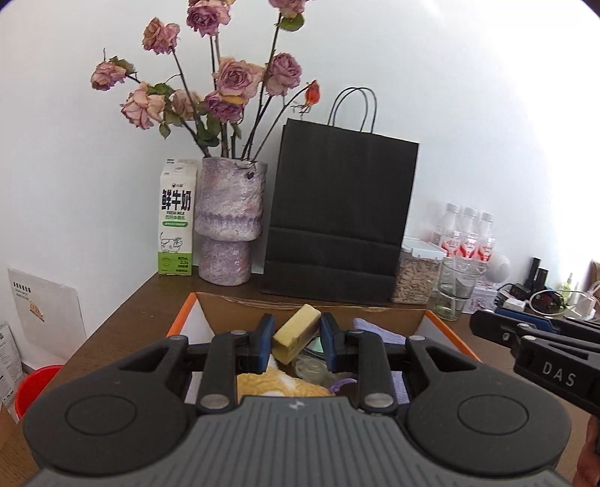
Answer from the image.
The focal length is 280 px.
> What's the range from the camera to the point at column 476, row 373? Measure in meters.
0.063 meters
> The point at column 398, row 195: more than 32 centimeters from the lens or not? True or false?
True
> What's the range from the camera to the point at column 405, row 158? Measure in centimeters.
47.6 centimeters
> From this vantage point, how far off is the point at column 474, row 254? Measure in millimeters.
608 millimeters
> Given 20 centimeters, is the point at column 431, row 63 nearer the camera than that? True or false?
False
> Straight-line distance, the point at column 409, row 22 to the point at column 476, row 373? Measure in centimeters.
77.5 centimeters
